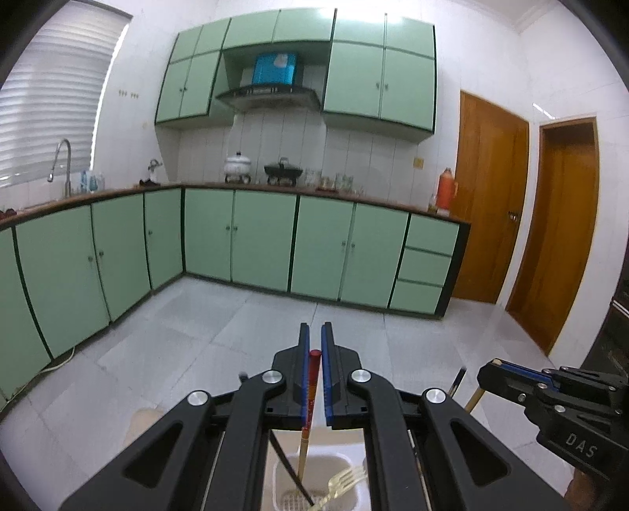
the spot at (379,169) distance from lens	1.9m
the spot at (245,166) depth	1.8m
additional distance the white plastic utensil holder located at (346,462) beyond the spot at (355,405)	0.1m
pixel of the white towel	not in view
